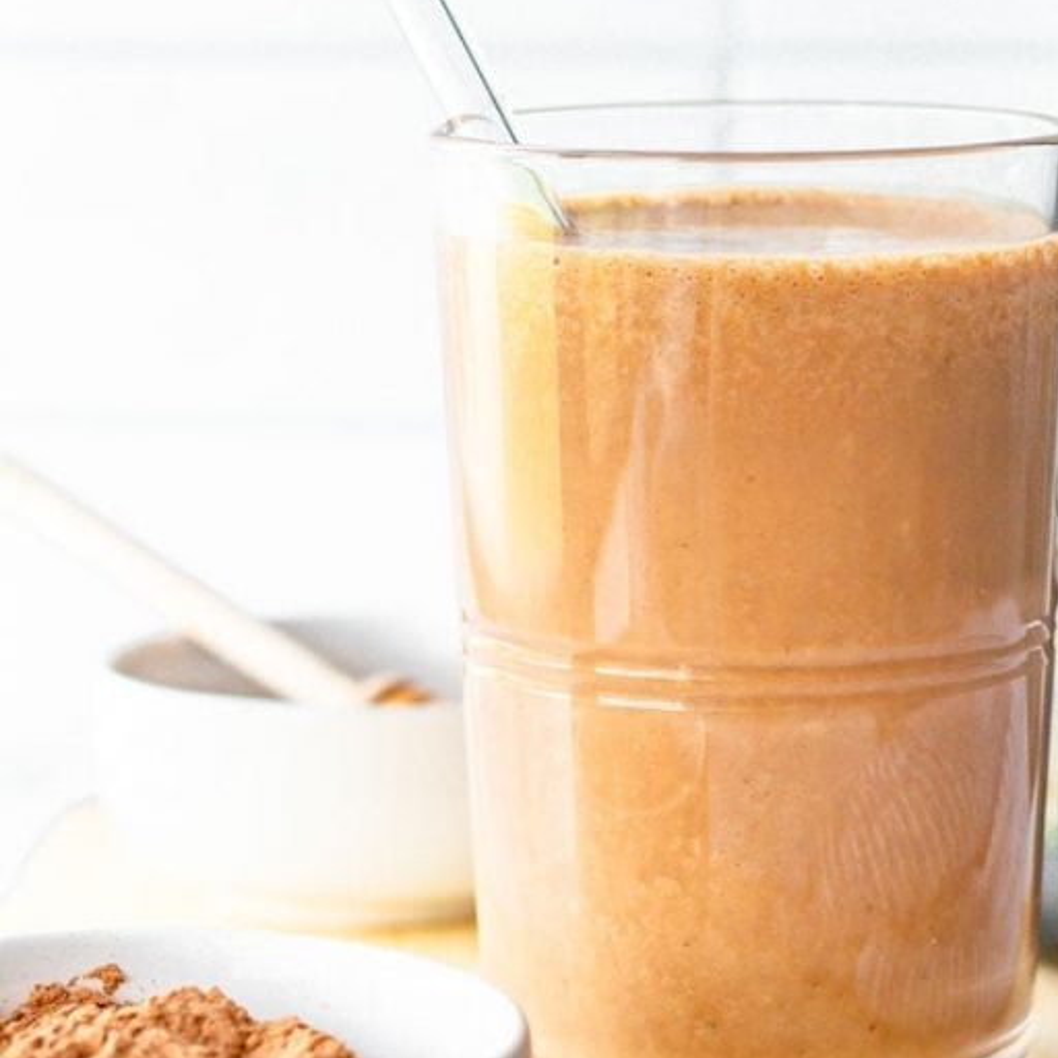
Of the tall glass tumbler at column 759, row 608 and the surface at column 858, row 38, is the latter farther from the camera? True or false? True.
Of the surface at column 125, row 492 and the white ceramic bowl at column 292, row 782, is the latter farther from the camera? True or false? False.
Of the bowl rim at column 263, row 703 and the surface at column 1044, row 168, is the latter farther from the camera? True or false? False.
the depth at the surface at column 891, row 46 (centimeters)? 74.2
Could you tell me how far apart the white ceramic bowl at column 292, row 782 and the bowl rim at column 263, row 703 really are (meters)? 0.013
